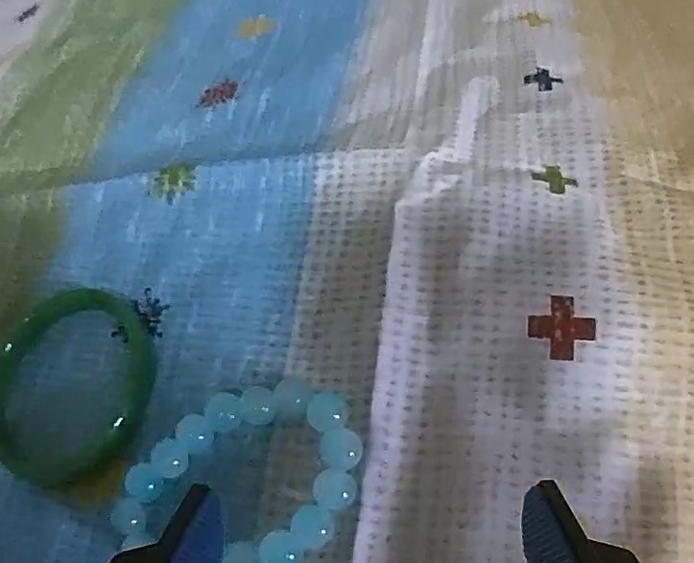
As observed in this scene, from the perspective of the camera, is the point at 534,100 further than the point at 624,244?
Yes

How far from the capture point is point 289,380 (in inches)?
6.83

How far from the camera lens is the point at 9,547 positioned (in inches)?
6.21

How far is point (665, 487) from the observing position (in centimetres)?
13.6

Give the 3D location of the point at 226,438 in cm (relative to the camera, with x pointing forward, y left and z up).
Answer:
(16.7, 3.6, -4.5)

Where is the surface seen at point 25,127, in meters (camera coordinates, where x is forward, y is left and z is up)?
(0.279, 0.173, 0.088)

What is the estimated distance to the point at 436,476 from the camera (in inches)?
5.89

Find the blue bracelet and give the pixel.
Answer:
(331, 448)

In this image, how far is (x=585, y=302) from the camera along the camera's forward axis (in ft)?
0.55

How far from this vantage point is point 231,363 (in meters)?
0.18

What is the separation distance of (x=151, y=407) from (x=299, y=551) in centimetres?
6.9

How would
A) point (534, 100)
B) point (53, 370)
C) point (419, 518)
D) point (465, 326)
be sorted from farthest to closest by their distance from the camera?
point (534, 100)
point (53, 370)
point (465, 326)
point (419, 518)

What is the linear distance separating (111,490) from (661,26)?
1.021ft

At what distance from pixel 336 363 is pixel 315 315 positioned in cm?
1.9

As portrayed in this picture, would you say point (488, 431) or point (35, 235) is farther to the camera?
point (35, 235)

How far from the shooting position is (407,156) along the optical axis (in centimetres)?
21.1

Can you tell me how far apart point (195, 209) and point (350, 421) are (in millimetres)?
105

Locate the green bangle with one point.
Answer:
(66, 399)

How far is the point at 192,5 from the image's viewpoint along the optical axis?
1.021 feet
